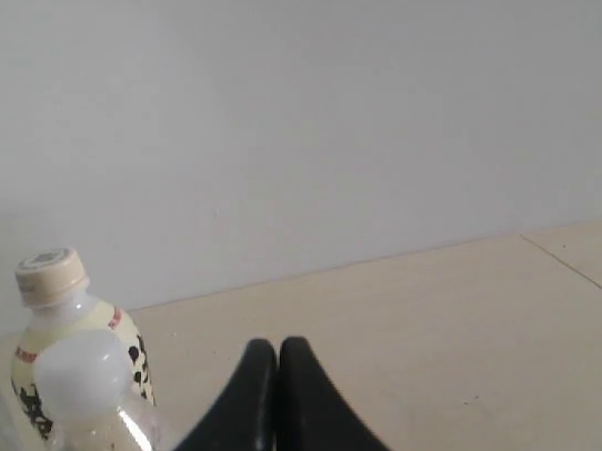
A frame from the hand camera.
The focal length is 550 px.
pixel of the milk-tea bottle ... 67,321
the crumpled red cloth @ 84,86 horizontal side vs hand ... No crumpled red cloth in this image.
